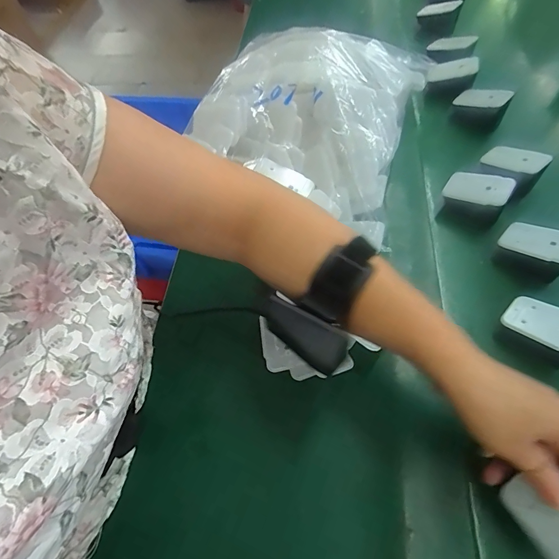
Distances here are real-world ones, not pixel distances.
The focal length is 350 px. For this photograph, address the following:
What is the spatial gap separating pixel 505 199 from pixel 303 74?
0.256m

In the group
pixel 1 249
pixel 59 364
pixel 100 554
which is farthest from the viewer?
pixel 100 554

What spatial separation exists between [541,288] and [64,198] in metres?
0.422

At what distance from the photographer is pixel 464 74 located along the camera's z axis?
0.500m

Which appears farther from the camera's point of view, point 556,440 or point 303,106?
point 303,106

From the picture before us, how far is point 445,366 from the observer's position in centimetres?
21.6

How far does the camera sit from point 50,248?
0.186 meters

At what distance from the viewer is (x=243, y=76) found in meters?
0.413

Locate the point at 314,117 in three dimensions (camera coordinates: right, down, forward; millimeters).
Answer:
(42, -183, 405)

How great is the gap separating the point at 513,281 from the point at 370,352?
0.608 feet

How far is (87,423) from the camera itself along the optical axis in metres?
0.203

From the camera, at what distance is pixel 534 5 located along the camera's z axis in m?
0.825

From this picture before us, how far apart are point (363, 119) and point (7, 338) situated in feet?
1.205

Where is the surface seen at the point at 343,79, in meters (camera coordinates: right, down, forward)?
(0.070, -0.214, 0.383)

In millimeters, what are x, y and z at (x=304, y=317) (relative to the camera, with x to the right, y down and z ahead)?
(19, 28, 251)

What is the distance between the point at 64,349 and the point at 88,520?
17.2 cm

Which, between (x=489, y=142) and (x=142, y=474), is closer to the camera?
(x=142, y=474)

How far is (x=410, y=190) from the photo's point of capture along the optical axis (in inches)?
16.65

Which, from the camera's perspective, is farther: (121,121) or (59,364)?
(121,121)

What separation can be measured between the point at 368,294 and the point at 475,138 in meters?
0.396

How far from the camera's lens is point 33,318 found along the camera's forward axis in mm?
185

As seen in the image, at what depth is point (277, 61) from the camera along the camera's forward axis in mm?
410

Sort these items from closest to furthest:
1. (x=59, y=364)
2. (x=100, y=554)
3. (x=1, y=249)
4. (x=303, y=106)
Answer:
(x=1, y=249)
(x=59, y=364)
(x=100, y=554)
(x=303, y=106)
